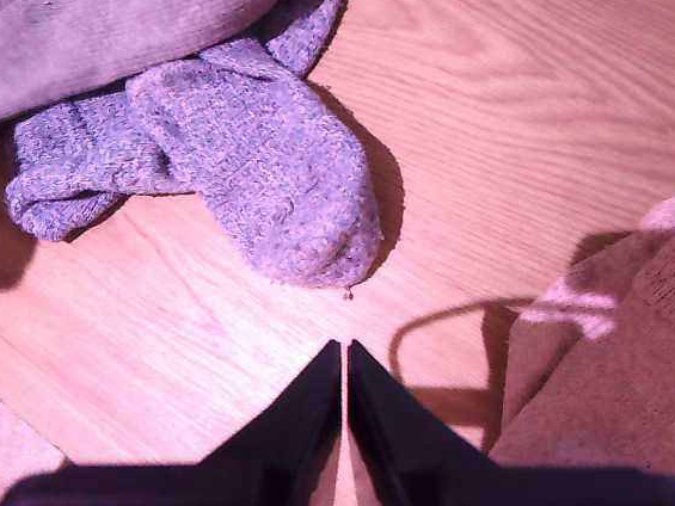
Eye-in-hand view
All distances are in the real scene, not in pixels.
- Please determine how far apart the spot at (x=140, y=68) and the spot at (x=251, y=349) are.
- 15.0 cm
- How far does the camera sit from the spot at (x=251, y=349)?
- 26.6 cm
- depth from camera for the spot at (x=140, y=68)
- 26.8 cm
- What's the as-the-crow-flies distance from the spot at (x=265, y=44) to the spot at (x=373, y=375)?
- 22.3 cm
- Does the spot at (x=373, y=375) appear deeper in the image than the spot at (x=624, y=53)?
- nope
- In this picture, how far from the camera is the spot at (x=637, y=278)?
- 21.0 cm
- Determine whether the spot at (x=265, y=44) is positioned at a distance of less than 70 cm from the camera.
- yep
